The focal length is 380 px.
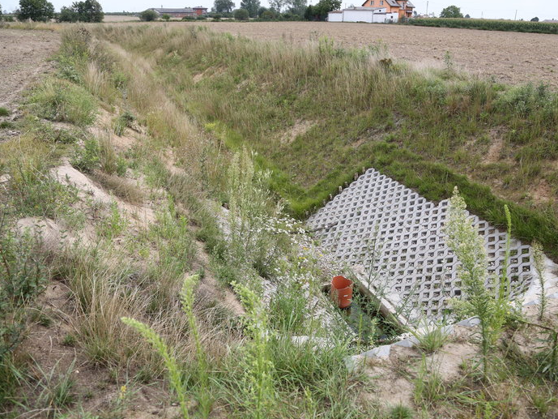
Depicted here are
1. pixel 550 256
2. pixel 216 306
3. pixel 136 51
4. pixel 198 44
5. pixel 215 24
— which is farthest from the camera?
pixel 215 24

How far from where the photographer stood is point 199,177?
8.43m

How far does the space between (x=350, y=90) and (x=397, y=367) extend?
9.77 metres

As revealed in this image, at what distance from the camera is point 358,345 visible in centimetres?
312

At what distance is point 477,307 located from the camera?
2624 millimetres

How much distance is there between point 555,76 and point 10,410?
621 inches

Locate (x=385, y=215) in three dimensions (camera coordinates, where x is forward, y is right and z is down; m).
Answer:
(7.69, 2.17, 0.13)

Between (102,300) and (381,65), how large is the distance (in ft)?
35.1

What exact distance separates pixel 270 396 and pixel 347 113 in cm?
1002

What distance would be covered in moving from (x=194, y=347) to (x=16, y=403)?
115cm

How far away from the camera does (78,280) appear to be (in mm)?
3454

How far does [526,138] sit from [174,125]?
29.0 feet

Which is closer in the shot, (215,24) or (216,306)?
(216,306)

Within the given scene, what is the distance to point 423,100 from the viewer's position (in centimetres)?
963

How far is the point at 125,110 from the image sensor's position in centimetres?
1091

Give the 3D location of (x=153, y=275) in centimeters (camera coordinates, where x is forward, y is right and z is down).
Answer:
(401, -130, 68)

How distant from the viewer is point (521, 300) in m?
3.28

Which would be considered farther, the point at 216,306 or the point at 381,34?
the point at 381,34

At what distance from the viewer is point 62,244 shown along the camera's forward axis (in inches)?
145

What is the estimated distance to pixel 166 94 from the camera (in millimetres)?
15933

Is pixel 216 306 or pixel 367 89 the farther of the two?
pixel 367 89

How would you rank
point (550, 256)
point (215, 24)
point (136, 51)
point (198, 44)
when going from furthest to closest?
1. point (215, 24)
2. point (136, 51)
3. point (198, 44)
4. point (550, 256)

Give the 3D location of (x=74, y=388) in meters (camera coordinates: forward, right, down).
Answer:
(2.54, -1.33, 1.17)
